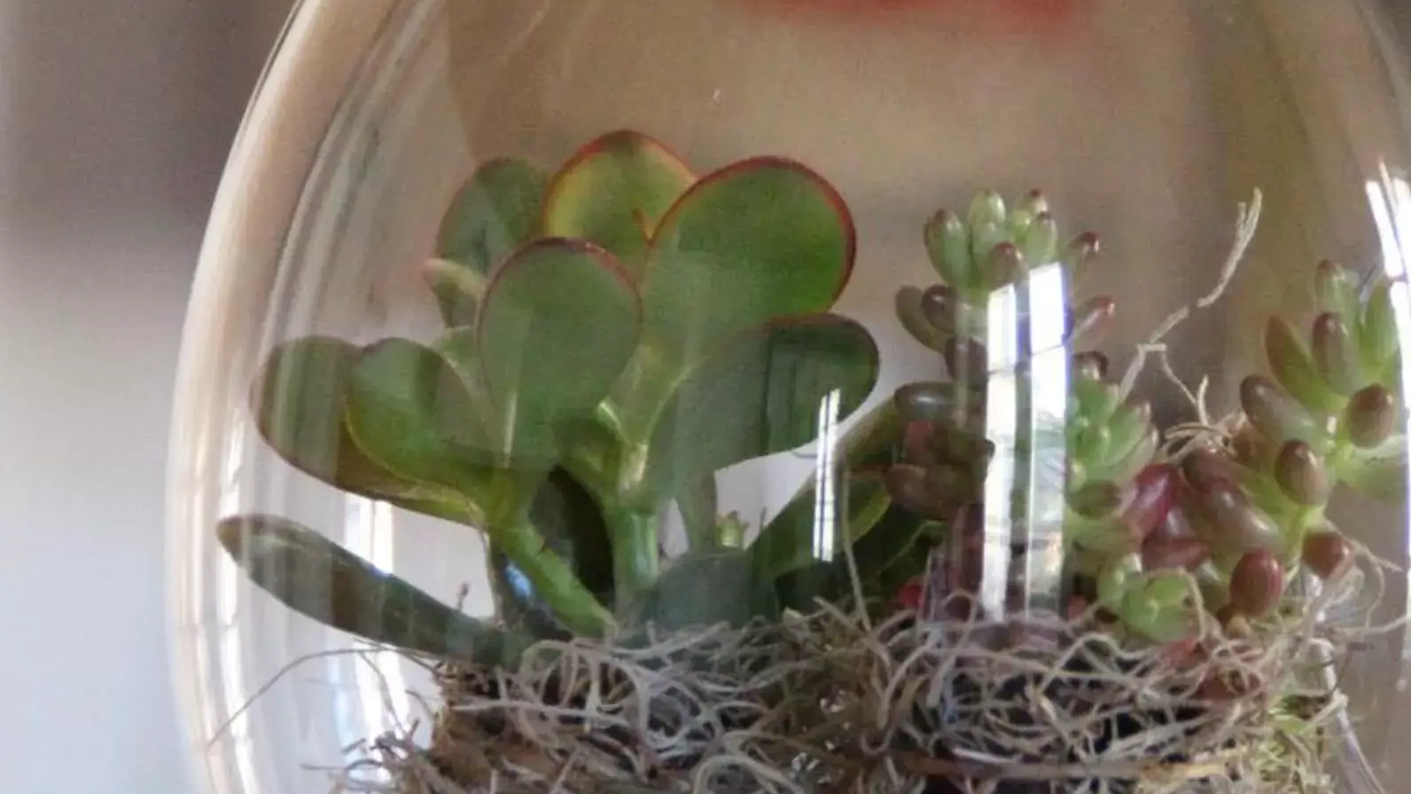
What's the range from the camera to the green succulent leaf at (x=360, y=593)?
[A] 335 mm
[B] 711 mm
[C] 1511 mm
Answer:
A
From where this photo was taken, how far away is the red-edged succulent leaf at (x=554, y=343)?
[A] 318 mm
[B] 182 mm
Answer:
A
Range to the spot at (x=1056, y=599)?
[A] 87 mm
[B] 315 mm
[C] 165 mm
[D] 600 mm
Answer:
B
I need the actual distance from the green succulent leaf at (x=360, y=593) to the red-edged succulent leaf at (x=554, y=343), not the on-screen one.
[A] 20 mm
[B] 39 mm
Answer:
B
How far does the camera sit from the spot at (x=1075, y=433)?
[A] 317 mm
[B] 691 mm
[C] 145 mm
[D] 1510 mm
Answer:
A
